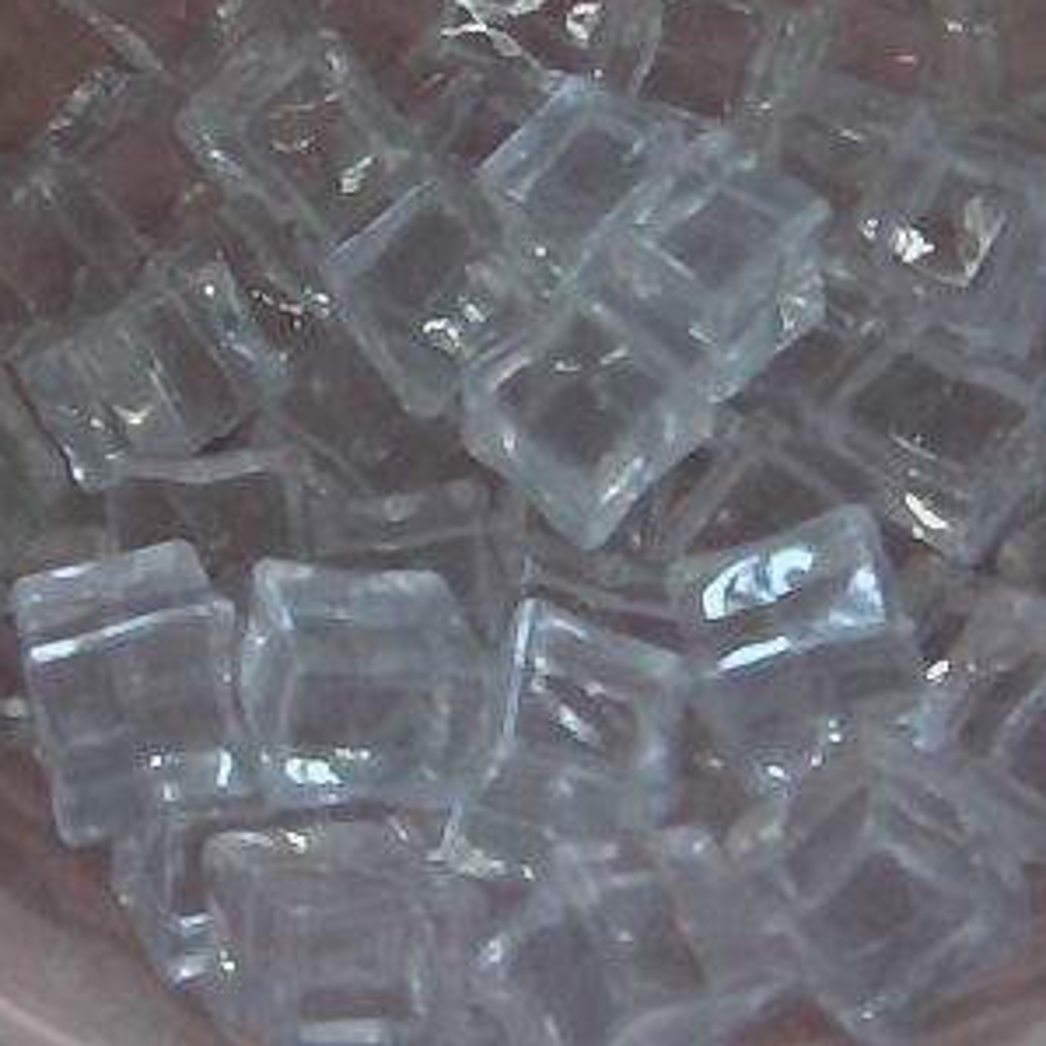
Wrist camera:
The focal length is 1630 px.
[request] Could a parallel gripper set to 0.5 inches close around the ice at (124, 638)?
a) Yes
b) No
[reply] b
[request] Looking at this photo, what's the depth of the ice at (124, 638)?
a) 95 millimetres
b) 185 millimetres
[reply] b
